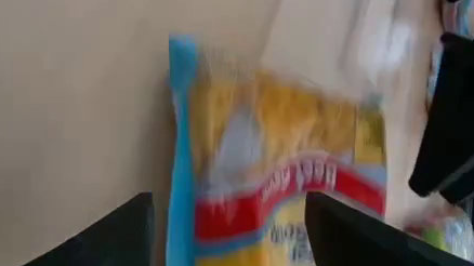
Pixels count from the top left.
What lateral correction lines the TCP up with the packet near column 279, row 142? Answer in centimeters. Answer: 2.0 centimeters to the right
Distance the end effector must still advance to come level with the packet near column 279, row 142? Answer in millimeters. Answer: 34 millimeters
